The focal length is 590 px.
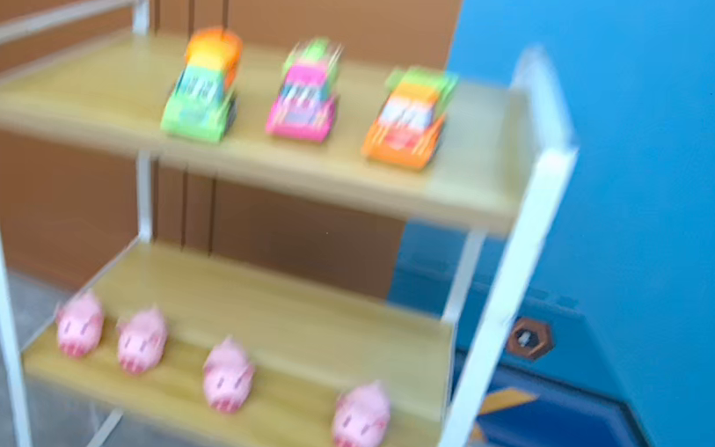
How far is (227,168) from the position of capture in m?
0.279

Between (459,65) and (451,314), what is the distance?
192mm

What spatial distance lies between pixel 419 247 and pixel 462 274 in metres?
0.114

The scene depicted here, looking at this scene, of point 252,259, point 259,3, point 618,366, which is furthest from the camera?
point 252,259

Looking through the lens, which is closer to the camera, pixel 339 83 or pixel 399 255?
pixel 339 83

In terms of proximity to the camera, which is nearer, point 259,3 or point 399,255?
point 259,3

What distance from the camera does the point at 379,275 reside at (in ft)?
2.073

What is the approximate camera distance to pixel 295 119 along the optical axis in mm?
294

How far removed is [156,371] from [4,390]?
281 mm

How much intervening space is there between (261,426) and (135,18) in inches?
12.21

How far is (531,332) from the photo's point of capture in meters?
0.618

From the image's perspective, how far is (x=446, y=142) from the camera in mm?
331

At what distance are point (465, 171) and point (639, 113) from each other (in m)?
0.287

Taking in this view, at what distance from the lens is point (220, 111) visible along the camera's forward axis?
0.279m

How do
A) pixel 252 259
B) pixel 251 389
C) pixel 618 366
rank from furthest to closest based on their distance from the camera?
pixel 252 259, pixel 618 366, pixel 251 389

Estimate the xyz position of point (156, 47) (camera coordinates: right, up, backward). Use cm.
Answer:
(-14.5, 11.8, -42.3)

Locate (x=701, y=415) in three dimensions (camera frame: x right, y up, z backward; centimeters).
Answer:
(29.7, -16.7, -61.0)

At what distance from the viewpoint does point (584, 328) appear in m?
0.606

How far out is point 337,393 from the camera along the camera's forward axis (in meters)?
0.410

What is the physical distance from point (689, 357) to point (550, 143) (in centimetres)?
41.3

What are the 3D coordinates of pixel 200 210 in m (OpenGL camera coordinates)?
(-0.177, 0.014, -0.654)

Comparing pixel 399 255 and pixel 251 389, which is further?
pixel 399 255

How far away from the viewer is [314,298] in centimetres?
50.7
